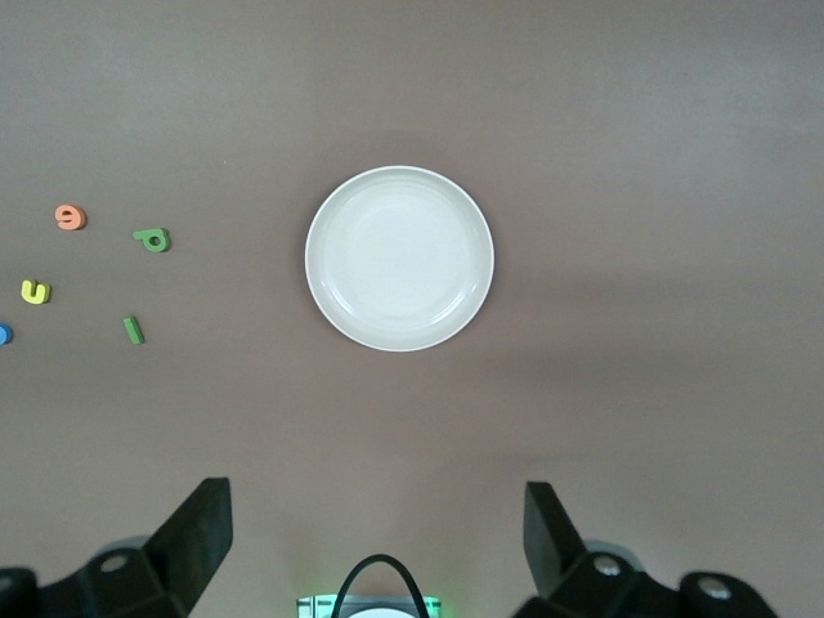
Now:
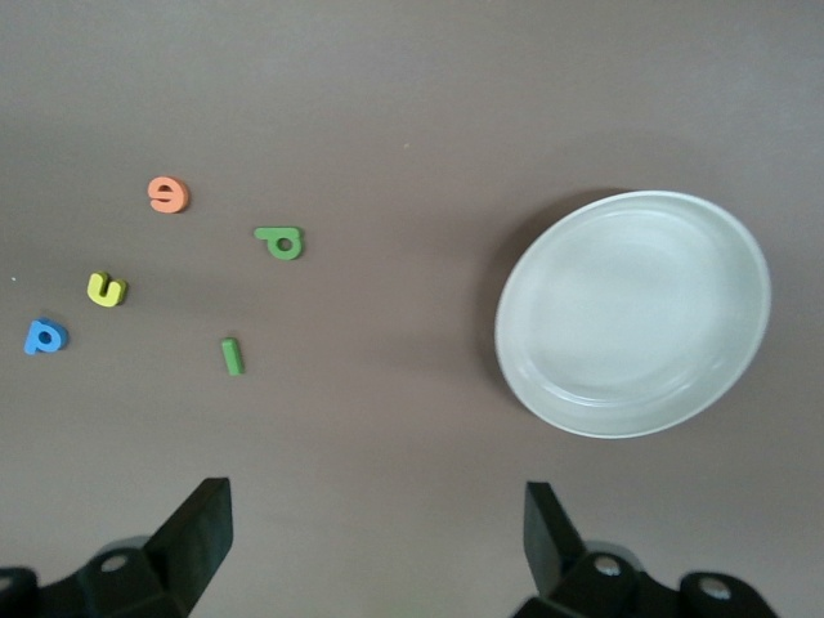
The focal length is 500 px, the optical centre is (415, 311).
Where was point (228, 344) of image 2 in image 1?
[128, 320]
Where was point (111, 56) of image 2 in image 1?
[18, 129]
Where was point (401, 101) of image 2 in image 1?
[215, 133]
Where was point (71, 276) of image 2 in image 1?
[8, 284]
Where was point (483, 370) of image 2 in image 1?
[315, 315]
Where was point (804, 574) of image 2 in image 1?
[605, 451]
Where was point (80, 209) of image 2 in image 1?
[10, 235]
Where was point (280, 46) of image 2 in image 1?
[129, 109]
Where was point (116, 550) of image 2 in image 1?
on the gripper
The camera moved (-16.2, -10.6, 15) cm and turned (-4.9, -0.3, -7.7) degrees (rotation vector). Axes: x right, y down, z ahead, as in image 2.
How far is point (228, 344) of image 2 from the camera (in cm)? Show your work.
Same point in image 1: (128, 320)
Lens distortion: small
Without the rotation = (128, 320) rotated by (4.9, 0.3, 7.7) degrees = (134, 239)
Disparity in y = 239 - 344 = -105 px
Pixels from centre = 239 - 311 = -72 px
Depth = (focal length * move down - pixels from centre * move ahead) / disparity = (500 * (-10.6) - (-72) * 15) / (-105) = (-5300 - (-1080)) / (-105) = -4220 / (-105) = 40.2 cm
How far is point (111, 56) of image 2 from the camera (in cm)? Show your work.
Same point in image 1: (18, 129)
Lens distortion: small
Without the rotation = (18, 129) rotated by (4.9, 0.3, 7.7) degrees = (38, 26)
Disparity in x = 38 - 111 = -73 px
Pixels from centre = 38 - 415 = -377 px
Depth = (focal length * move right - pixels from centre * move ahead) / disparity = (500 * (-16.2) - (-377) * 15) / (-73) = (-8100 - (-5655)) / (-73) = -2445 / (-73) = 33.5 cm
